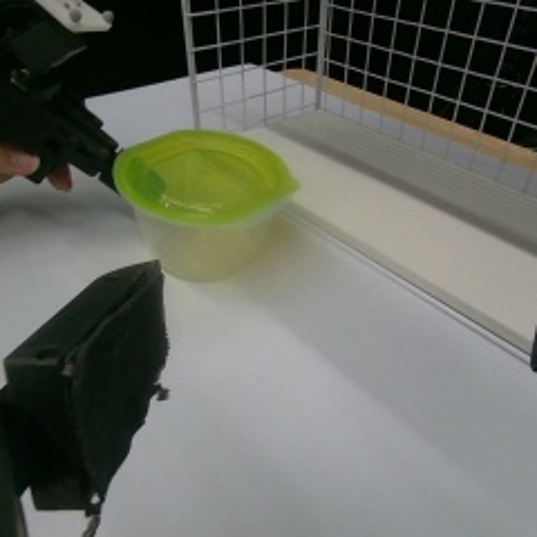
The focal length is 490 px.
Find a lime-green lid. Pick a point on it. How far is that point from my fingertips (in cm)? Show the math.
Where the fingertips would meet: pixel (339, 296), depth ≈ 11.2 cm
Lime-green lid: pixel (202, 177), depth ≈ 35.2 cm
Forward = object depth - fingertip depth = 35.2 - 11.2 = 24.0 cm
Right of the fingertips ≈ -8.0 cm
Down from the fingertips ≈ -7.2 cm
Total distance = √(forward² + right² + down²) = √(24.0² + (-8.0)² + (-7.2)²) = 26.3 cm
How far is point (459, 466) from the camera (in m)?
0.221
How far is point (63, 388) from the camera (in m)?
0.062
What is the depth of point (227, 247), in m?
0.304
